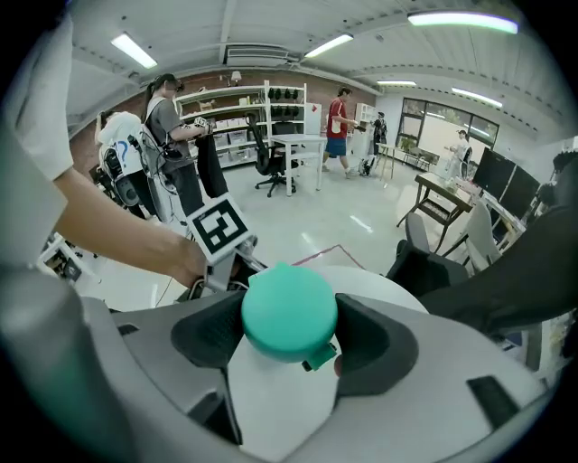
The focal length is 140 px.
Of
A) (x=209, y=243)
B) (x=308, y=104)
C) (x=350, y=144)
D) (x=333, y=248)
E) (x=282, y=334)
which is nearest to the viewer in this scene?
(x=282, y=334)

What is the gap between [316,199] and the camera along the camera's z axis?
188.3 cm

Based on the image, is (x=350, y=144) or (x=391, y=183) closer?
(x=391, y=183)

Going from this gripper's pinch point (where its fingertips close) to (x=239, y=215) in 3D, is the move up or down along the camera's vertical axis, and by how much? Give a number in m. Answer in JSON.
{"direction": "up", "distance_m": 0.065}

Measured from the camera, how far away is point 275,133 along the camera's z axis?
9.803ft

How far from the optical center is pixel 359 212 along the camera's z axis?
162.5cm

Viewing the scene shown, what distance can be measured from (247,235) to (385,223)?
1.76m

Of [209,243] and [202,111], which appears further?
[202,111]

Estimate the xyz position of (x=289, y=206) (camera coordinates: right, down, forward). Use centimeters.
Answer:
(0.4, -24.8, 175.6)

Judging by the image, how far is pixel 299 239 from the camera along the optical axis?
132.1cm

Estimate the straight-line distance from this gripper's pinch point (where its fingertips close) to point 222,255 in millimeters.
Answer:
78

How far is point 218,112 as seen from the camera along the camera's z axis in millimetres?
2415

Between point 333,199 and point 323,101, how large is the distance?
143.50 inches

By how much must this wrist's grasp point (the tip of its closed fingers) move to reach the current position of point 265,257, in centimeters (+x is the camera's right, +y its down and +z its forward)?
(-19.5, 22.1, 106.1)

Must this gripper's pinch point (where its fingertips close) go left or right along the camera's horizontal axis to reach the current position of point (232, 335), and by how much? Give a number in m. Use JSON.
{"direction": "left", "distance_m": 0.030}

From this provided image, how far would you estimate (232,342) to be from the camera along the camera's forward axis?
72mm

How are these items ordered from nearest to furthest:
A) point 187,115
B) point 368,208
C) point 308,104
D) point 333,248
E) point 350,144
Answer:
1. point 333,248
2. point 368,208
3. point 187,115
4. point 308,104
5. point 350,144

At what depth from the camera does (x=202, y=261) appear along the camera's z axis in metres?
0.15

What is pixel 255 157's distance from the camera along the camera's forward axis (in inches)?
126.52

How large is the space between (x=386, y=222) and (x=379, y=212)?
0.760 feet

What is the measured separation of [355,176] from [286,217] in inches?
76.20

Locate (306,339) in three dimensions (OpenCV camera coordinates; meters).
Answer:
(0.010, 0.065, 0.065)

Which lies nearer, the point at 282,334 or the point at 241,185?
the point at 282,334

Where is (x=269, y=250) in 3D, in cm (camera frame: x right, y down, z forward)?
(-17.8, 22.0, 122.8)

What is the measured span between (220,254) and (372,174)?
11.271 ft

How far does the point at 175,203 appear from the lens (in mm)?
2055

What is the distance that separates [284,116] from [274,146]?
5.586 ft
